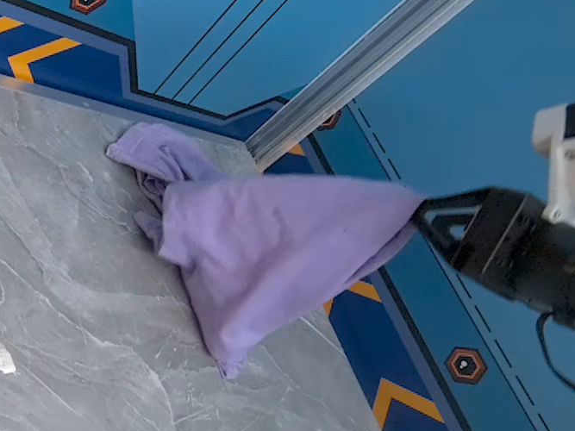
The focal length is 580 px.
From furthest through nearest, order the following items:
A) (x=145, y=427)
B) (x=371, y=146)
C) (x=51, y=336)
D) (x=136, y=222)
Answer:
(x=371, y=146) > (x=136, y=222) > (x=145, y=427) > (x=51, y=336)

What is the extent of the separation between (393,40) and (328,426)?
511 millimetres

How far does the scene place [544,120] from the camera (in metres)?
0.552

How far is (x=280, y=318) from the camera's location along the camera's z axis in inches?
25.14

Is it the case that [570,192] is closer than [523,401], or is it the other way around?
[570,192]

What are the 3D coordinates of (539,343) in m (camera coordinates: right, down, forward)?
(0.276, 0.146, 0.836)

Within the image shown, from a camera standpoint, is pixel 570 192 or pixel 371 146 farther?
pixel 371 146

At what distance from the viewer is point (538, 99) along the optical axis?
0.866m

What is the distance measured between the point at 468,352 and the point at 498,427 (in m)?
0.088

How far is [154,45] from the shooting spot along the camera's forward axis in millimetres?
741

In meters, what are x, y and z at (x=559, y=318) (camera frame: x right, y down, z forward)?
(0.178, 0.071, 0.505)

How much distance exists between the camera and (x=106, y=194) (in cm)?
64.2

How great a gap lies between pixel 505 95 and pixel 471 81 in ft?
0.147

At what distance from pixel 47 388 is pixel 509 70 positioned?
69.6 cm

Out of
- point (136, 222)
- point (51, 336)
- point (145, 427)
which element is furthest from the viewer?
point (136, 222)

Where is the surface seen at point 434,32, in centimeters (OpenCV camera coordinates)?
(18.0, -23.2, 93.9)

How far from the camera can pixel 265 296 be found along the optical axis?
0.622 metres

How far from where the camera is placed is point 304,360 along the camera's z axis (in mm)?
783

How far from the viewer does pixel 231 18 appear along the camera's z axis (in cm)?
77.7

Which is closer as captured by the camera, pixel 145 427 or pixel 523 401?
pixel 145 427

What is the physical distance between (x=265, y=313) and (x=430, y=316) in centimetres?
33.8

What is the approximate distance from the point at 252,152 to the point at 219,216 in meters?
0.413

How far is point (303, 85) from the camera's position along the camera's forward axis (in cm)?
98.4
